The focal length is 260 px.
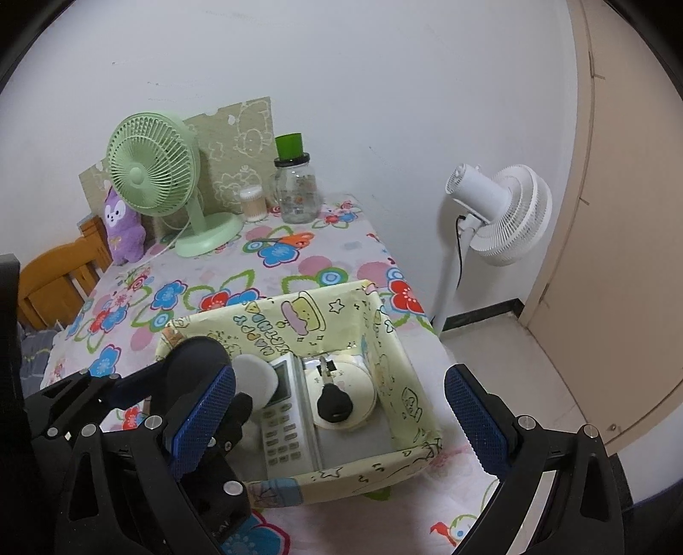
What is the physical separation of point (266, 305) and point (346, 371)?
10.0 cm

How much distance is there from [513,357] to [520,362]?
0.044m

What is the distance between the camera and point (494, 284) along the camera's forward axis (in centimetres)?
103.5

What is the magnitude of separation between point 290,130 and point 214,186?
0.233 meters

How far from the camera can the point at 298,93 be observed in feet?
1.521

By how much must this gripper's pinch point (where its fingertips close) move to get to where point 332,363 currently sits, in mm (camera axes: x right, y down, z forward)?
(-8, 34, 126)

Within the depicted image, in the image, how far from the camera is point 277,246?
18.56 inches

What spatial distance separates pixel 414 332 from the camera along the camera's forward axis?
29.8 centimetres

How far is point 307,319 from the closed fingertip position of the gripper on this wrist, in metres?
0.106

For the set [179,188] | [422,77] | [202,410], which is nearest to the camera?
[202,410]

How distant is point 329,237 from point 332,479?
0.415m

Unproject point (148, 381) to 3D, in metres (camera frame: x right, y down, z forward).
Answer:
(-0.117, 0.054, 0.123)

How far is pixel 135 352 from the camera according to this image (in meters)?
0.301

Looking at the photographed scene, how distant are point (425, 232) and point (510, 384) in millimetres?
772

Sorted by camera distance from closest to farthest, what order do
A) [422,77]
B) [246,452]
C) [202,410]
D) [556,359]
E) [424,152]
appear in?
[202,410]
[246,452]
[422,77]
[424,152]
[556,359]

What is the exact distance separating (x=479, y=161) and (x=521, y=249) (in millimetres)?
330

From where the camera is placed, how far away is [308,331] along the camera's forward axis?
238mm

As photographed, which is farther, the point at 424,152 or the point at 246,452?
the point at 424,152

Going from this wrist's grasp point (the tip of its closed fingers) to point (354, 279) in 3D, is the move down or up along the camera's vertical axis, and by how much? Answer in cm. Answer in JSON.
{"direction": "up", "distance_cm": 5.6}

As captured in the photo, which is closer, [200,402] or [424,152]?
[200,402]

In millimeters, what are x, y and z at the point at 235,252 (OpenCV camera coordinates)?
(-200, -77, 475)

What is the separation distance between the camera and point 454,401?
0.097 metres

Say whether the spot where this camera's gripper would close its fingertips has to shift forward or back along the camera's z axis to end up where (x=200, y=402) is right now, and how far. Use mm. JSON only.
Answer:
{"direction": "back", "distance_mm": 52}

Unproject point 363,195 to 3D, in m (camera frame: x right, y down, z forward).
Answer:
(0.066, -0.257, 0.664)

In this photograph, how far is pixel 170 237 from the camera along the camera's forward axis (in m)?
0.584

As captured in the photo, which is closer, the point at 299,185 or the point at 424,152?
the point at 299,185

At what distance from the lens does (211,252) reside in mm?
487
